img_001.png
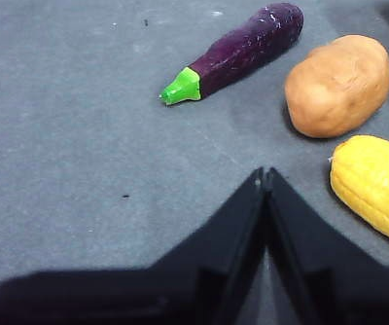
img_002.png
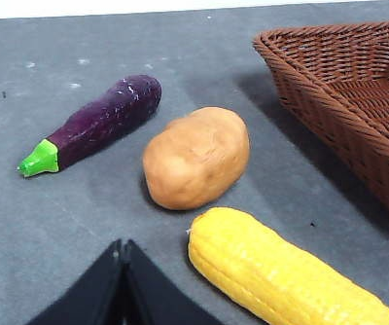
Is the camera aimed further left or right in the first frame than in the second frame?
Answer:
left
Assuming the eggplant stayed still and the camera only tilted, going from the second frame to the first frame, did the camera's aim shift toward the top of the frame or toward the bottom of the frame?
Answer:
toward the bottom of the frame
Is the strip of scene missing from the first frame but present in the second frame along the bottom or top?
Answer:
top
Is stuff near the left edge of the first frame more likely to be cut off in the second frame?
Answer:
yes
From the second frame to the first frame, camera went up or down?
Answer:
down
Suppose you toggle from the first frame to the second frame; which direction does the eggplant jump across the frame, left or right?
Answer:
left
